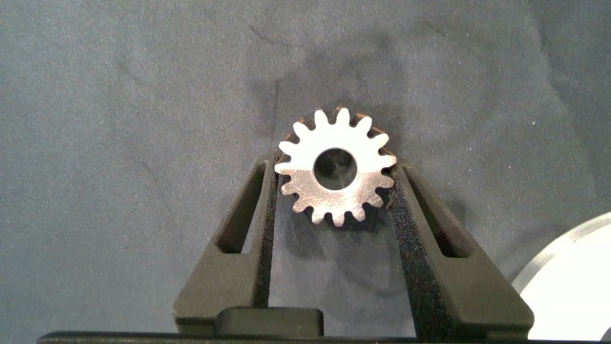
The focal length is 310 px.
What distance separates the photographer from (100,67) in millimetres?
128

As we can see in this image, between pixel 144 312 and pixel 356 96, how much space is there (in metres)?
0.146

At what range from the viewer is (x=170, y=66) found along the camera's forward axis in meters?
0.126

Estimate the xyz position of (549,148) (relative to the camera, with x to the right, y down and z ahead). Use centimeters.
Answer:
(10.1, -1.0, 12.7)

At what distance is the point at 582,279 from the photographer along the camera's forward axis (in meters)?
0.133

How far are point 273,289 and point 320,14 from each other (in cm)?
12.2

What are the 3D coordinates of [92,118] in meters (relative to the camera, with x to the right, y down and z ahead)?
(-0.092, -0.023, 0.133)

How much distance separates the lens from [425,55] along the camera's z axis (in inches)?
4.77

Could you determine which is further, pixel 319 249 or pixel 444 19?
pixel 319 249

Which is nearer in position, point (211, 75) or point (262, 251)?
point (262, 251)

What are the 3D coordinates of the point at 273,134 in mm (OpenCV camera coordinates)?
(-13, -16, 130)

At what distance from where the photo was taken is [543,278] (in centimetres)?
13.4

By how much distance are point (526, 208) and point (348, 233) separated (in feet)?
0.256

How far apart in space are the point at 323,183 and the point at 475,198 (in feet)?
0.222

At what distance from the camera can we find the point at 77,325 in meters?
0.157

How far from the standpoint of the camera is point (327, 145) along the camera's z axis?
0.114m

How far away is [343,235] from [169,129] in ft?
0.291

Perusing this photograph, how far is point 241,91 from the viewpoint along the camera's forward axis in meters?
0.127

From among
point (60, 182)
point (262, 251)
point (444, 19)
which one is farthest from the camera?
point (60, 182)

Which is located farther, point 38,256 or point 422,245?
point 38,256

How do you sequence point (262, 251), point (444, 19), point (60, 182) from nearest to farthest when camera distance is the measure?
point (262, 251)
point (444, 19)
point (60, 182)

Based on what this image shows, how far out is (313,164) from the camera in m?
0.115

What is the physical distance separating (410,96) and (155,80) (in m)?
0.105
